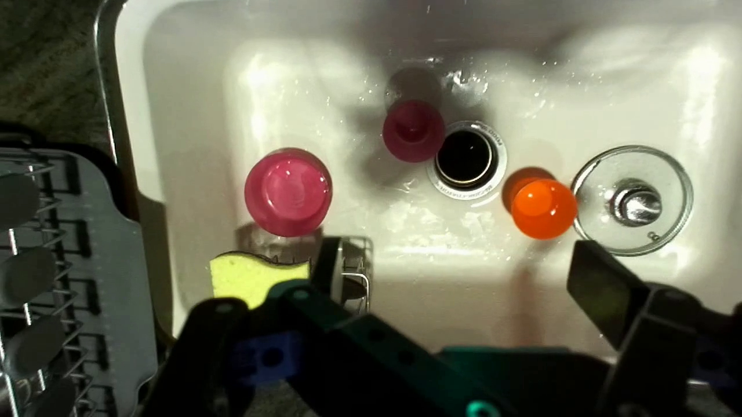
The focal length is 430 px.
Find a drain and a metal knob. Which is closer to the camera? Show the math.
Drain: pixel (470, 161), depth ≈ 60.1 cm
Metal knob: pixel (635, 201), depth ≈ 54.1 cm
Depths: 54.1 < 60.1
Closer: metal knob
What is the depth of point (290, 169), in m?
0.625
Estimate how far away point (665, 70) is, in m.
0.534
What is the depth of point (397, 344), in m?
0.089
